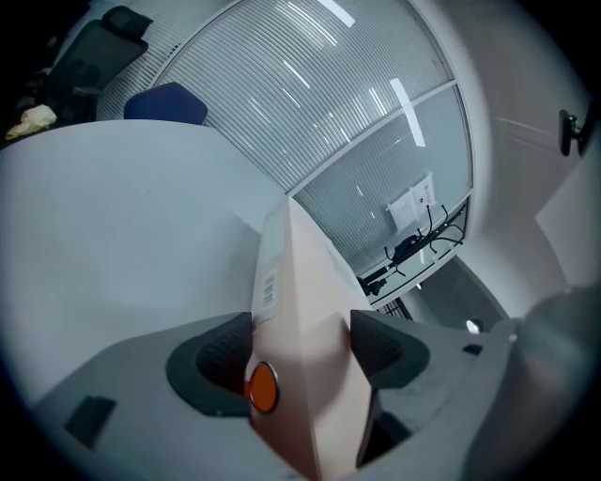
Judging by depth only, is pixel [170, 224] nearer to the viewer than pixel [223, 138]? Reply YES or NO. YES
Let me know the depth of pixel [208, 285]. I need it in centimetres. A rough figure will do. Around 15cm
Does pixel [373, 292] or pixel [390, 296] sit farther from the camera? Pixel [390, 296]
Report the depth value at pixel [212, 266]. I need it in centimetres. A rough figure will do. Around 17cm
What's the z-distance of pixel [408, 264] from the camera, in centimetres? A rough figure will do. Around 154cm
